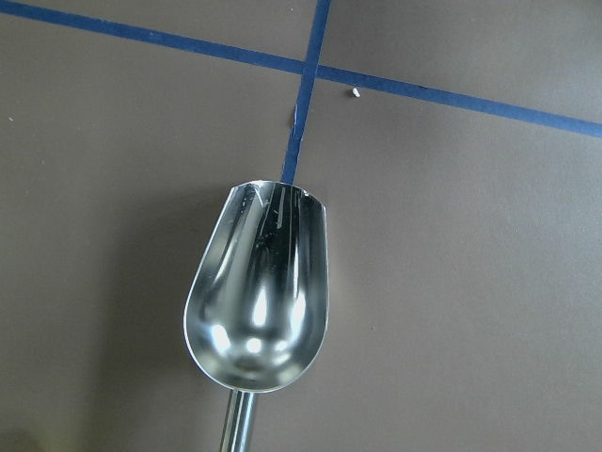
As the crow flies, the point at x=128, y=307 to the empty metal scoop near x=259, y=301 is 106 mm.
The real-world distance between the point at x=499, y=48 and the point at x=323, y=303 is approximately 237 mm.
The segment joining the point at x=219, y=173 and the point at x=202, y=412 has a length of 185 mm.
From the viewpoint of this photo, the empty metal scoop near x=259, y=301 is 307 mm away.
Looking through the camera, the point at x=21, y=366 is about 333 mm away.
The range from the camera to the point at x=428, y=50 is 332 mm.
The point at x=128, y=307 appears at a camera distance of 333 mm.
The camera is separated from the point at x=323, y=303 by 316 mm.
